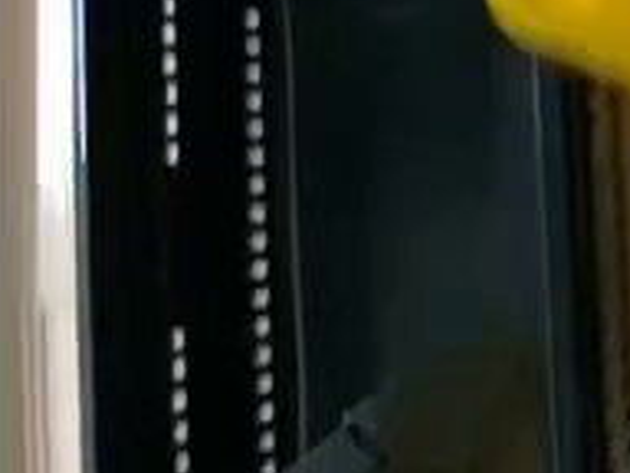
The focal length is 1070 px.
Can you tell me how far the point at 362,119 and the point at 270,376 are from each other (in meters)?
0.068

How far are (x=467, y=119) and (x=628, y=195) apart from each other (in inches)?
1.75

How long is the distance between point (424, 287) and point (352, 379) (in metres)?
0.031

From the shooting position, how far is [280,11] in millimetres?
285

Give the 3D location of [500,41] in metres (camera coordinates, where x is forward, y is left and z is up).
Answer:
(0.253, -0.044, 0.047)

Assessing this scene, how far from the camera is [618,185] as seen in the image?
223 mm

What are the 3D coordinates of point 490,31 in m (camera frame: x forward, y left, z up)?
(0.254, -0.042, 0.050)

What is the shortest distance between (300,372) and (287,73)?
0.077m

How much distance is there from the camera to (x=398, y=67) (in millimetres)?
270

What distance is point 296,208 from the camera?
11.38 inches

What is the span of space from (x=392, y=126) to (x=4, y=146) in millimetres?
151

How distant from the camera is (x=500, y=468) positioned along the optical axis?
0.245ft

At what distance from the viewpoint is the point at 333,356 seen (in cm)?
28.4

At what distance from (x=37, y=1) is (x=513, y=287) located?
0.191 metres

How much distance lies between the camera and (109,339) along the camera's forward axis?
9.90 inches

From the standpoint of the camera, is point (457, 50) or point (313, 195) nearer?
point (457, 50)

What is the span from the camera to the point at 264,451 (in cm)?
27.7

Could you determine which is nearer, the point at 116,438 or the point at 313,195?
the point at 116,438

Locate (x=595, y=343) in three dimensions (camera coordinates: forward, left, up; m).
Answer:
(0.185, -0.049, -0.019)

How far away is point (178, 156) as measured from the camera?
0.867 ft

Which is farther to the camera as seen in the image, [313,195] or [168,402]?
[313,195]
